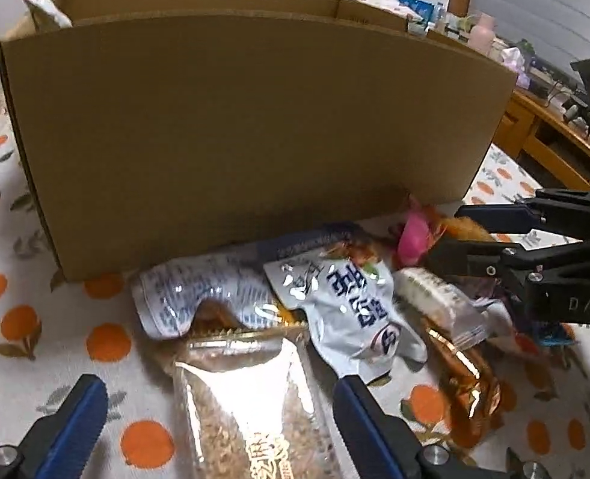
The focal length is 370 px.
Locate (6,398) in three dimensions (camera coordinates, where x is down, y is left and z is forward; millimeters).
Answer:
(64, 116, 107)

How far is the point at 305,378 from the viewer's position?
130mm

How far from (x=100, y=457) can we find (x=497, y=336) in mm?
196

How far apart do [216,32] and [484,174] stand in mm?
335

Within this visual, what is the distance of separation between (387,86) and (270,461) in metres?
0.169

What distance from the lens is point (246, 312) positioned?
156 mm

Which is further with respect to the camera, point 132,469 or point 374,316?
point 374,316

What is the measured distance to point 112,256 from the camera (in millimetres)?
159

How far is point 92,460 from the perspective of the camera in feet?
0.334

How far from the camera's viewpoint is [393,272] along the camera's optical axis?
0.211 metres

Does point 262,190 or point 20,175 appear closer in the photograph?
point 262,190

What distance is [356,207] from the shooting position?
229 millimetres

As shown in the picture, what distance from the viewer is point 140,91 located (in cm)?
11.4

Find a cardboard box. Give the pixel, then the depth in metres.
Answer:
(243, 123), 0.146 metres

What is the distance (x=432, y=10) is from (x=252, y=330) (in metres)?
2.108

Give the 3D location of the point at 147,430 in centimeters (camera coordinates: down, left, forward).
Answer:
(7.1, 5.3, 11.7)

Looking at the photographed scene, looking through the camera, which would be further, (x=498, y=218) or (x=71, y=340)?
(x=498, y=218)

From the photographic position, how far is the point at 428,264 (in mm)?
196
